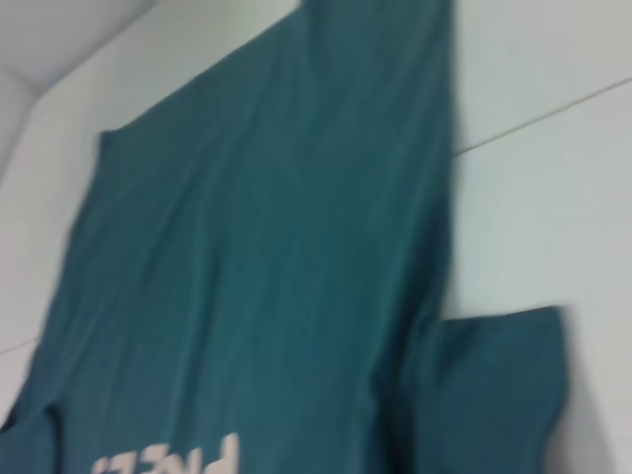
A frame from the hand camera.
Where in the image do you see the shirt, and how far from the camera (in millimeters)? Answer: (266, 268), 481 mm
